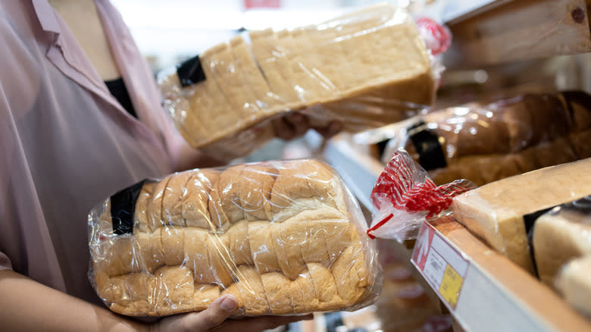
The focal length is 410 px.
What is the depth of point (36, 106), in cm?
48.7
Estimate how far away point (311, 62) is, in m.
0.57
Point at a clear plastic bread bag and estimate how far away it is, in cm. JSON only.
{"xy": [233, 243], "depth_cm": 42.7}
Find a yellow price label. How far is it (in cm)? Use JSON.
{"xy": [451, 286], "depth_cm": 33.3}
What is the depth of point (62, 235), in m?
0.52
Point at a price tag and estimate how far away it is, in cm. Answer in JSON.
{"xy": [439, 264], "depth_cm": 35.6}
